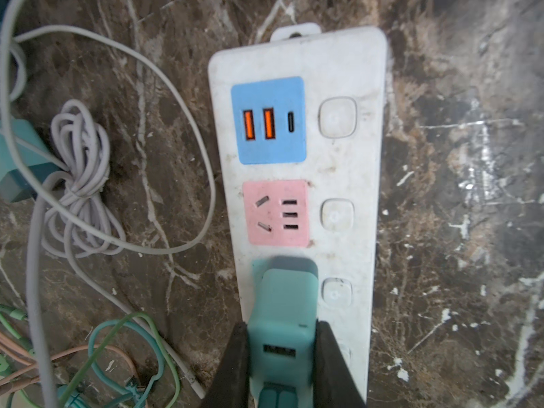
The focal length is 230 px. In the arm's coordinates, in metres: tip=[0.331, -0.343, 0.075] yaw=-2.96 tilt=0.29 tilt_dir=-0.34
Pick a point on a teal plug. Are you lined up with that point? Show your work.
Teal plug: at (273, 326)
Spot straight below the gripper: (281, 332)
Error right in the image ≈ 0.001 m
Error up in the image ≈ 0.015 m
Image right, in the arm's axes = (cos(yaw), sin(yaw)) = (cos(-2.96), sin(-2.96)) = (-0.984, -0.181)
Image up, in the arm's axes = (-sin(yaw), cos(yaw)) = (0.181, -0.984)
Move = error right × image right + error up × image up = 0.001 × (-0.984, -0.181) + 0.015 × (0.181, -0.984) = (0.002, -0.015) m
New position = tip + move = (0.331, -0.343) + (0.002, -0.015) = (0.333, -0.358) m
Distance to move = √(0.002² + (-0.015)²) = 0.015 m
Lined up (within 0.02 m)? 0.015 < 0.02, so yes
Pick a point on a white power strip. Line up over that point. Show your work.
White power strip: at (298, 89)
Spot straight below the gripper: (281, 332)
Error right in the image ≈ 0.000 m
Error up in the image ≈ 0.090 m
Image right, in the arm's axes = (cos(yaw), sin(yaw)) = (cos(-2.96), sin(-2.96)) = (-0.984, -0.181)
Image up, in the arm's axes = (-sin(yaw), cos(yaw)) = (0.181, -0.984)
Move = error right × image right + error up × image up = 0.000 × (-0.984, -0.181) + 0.090 × (0.181, -0.984) = (0.016, -0.089) m
New position = tip + move = (0.331, -0.343) + (0.016, -0.089) = (0.347, -0.432) m
Distance to move = √(0.016² + (-0.089)²) = 0.090 m
Lined up to begin with (within 0.02 m)? 0.090 ≥ 0.02, so no
